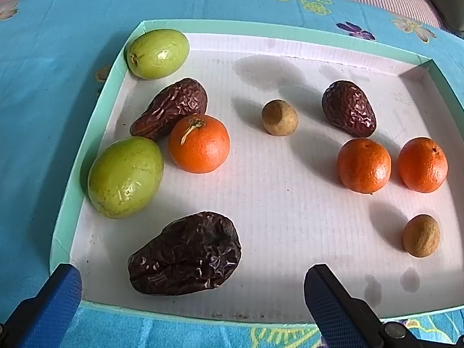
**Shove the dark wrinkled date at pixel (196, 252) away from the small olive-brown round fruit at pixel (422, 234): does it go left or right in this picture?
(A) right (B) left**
B

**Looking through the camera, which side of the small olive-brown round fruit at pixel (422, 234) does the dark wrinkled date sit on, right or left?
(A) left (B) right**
A

